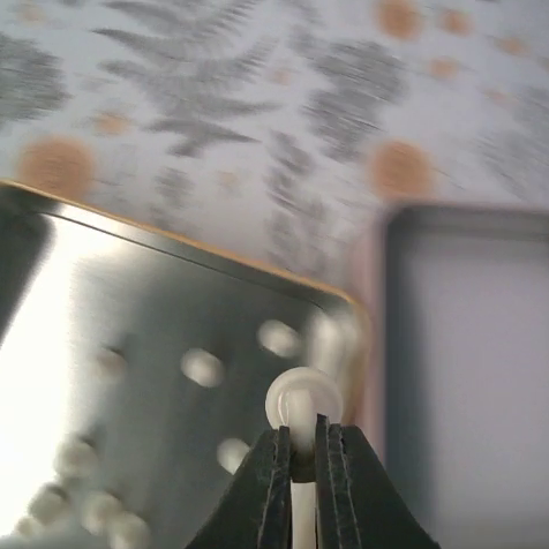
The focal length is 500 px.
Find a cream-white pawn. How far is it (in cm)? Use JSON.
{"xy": [128, 529], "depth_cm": 23.5}
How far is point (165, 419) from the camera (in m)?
0.251
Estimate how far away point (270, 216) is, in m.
0.283
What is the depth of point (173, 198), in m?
0.274
